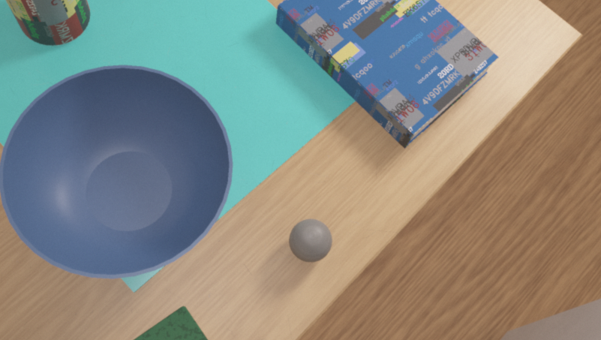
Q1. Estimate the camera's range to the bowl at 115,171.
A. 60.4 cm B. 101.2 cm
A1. A. 60.4 cm

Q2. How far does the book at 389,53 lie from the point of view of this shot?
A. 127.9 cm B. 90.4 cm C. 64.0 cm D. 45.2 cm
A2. C. 64.0 cm

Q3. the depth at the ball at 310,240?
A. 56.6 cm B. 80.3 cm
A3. A. 56.6 cm

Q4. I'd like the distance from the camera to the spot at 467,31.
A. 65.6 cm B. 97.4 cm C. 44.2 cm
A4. A. 65.6 cm

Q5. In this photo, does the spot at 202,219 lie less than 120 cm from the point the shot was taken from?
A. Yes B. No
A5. A. Yes

